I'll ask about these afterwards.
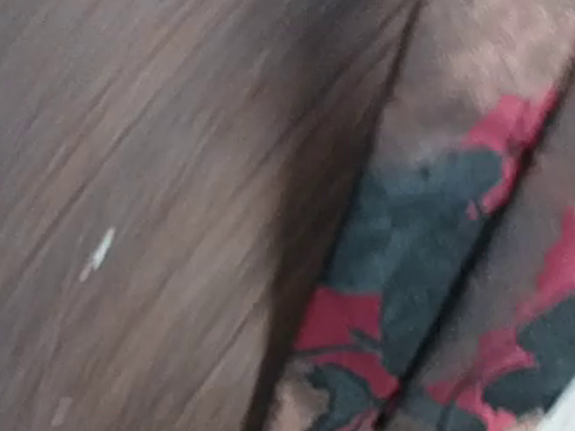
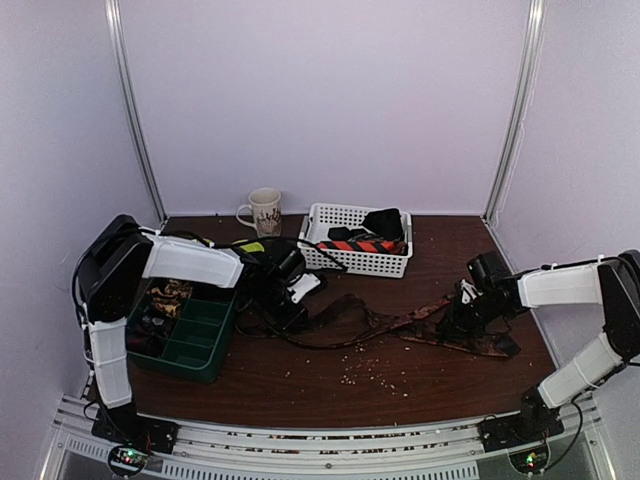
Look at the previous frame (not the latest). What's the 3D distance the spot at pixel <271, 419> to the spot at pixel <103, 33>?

Around 0.074 metres.

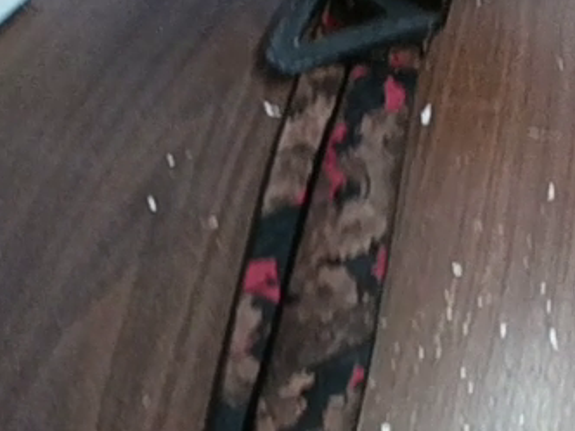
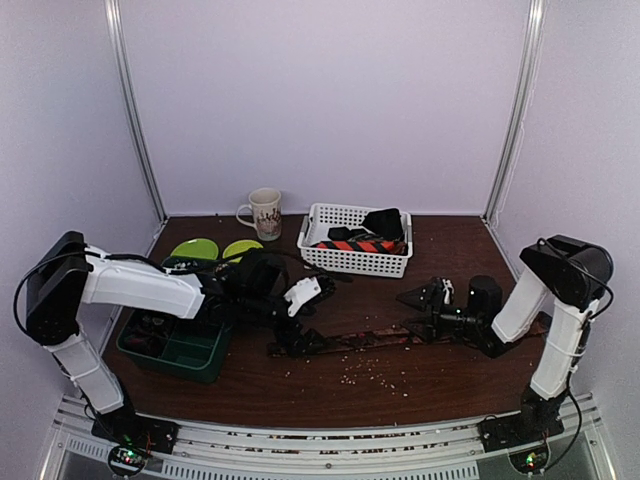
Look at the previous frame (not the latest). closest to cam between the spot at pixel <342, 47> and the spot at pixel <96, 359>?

The spot at pixel <96, 359>.

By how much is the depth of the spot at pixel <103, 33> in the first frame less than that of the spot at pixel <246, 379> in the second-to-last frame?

0.084 metres.

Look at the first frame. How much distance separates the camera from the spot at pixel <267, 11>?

Around 0.102 metres.

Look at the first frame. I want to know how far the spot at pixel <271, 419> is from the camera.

Around 0.092 metres.

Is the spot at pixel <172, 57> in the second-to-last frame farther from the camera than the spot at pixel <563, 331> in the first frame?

Yes.

